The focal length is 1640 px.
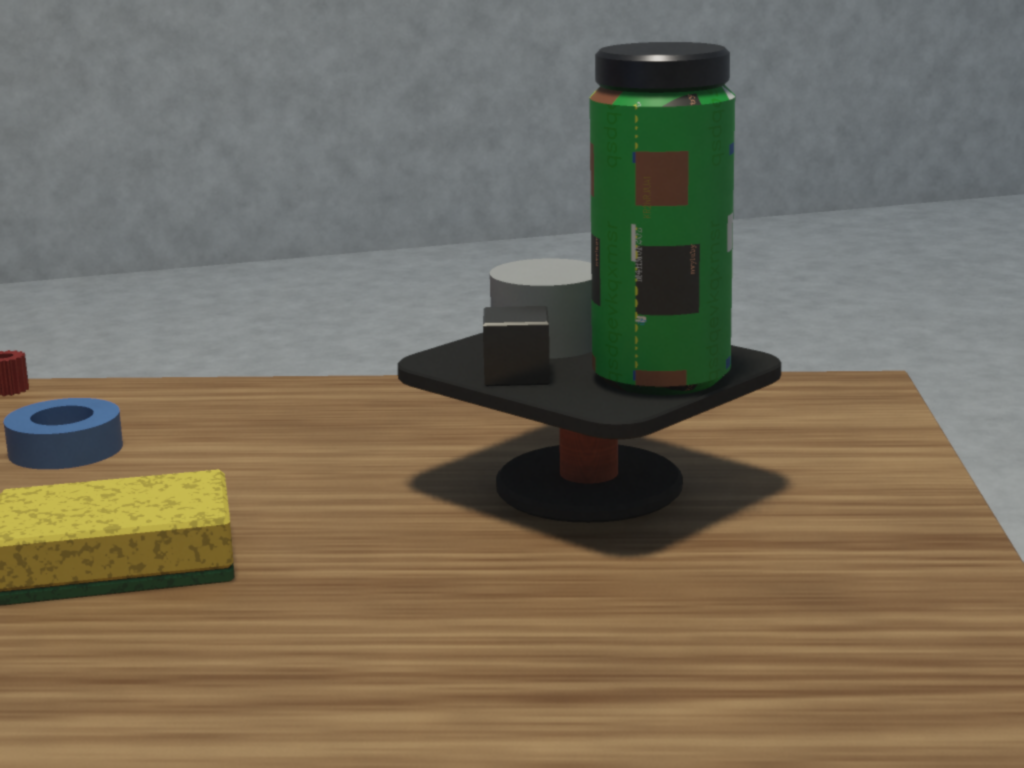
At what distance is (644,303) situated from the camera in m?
0.696

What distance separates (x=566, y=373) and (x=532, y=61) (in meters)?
3.448

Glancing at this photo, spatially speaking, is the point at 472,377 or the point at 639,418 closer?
the point at 639,418

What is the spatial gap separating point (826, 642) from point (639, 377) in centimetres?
14.5

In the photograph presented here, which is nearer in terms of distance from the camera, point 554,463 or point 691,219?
point 691,219

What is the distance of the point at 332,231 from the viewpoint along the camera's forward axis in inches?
160.66

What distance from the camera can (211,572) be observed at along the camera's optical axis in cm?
68.8

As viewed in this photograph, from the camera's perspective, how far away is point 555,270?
0.787m

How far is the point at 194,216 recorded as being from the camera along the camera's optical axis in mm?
3974

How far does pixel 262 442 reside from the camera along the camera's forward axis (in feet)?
2.819

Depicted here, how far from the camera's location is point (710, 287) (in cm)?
69.9

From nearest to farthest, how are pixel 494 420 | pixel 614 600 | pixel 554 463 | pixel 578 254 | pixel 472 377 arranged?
pixel 614 600 → pixel 472 377 → pixel 554 463 → pixel 494 420 → pixel 578 254

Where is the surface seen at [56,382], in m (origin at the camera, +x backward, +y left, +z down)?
(-0.969, 0.268, -0.001)

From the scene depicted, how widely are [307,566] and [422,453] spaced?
145mm

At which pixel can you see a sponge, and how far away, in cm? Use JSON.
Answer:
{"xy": [114, 537], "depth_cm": 67.5}

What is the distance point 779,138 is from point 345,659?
3.882 meters

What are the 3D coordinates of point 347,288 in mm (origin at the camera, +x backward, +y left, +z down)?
(-3767, 377, -219)

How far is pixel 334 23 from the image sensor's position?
155.01 inches
